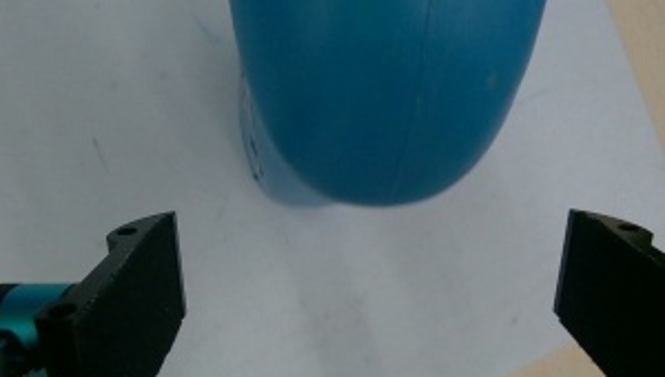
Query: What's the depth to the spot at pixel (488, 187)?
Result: 0.249 m
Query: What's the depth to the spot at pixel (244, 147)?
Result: 0.224 m
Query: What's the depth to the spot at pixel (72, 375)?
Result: 0.060 m
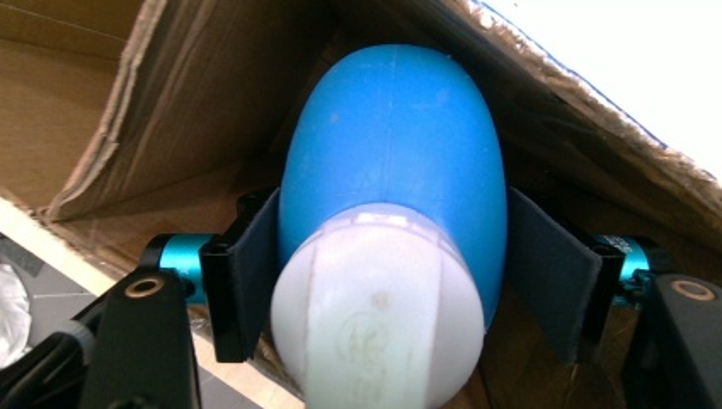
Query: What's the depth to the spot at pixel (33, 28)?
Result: 0.162 m
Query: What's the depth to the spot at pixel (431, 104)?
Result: 0.084 m
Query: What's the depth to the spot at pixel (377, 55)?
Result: 0.093 m
